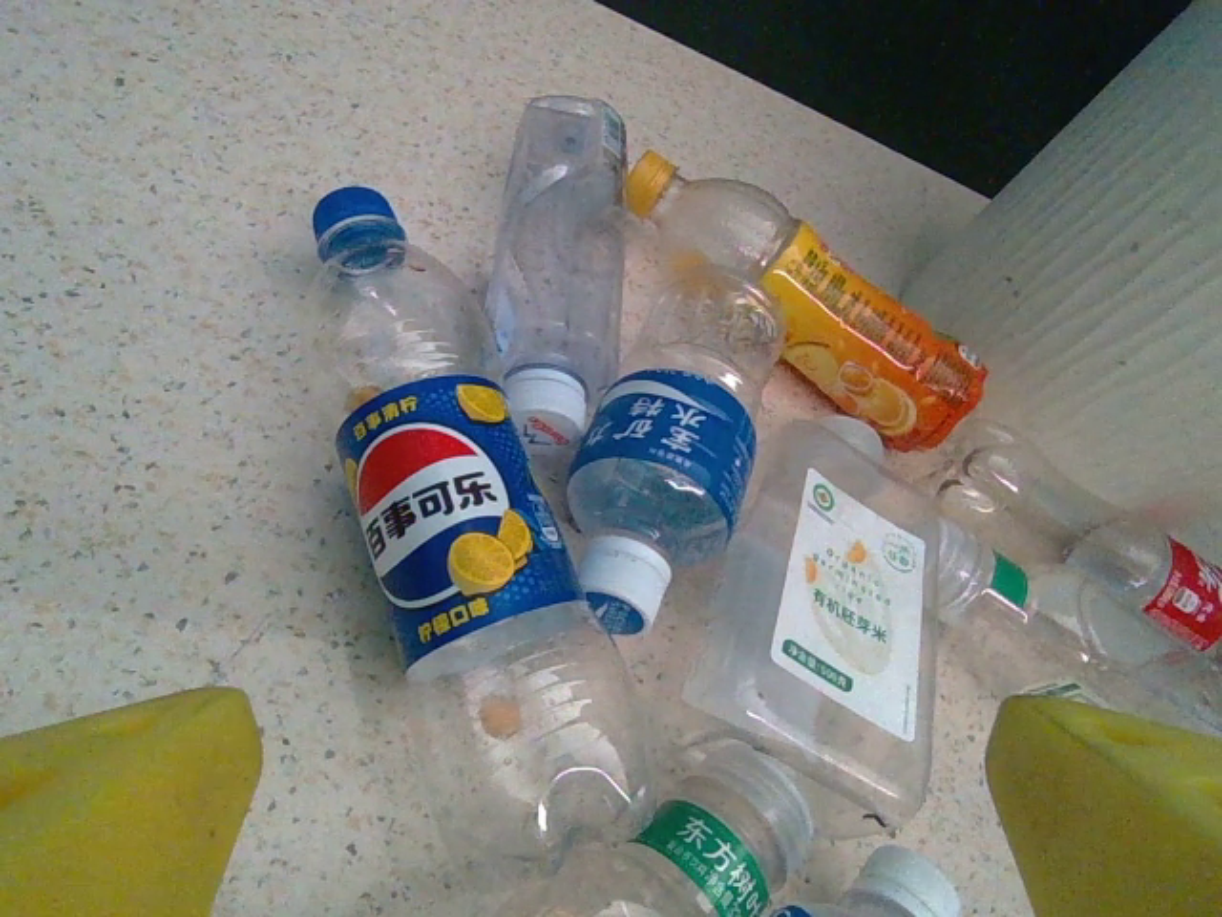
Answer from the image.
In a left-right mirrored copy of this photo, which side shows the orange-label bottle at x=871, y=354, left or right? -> left
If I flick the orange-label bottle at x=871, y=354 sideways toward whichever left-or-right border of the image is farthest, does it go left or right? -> left
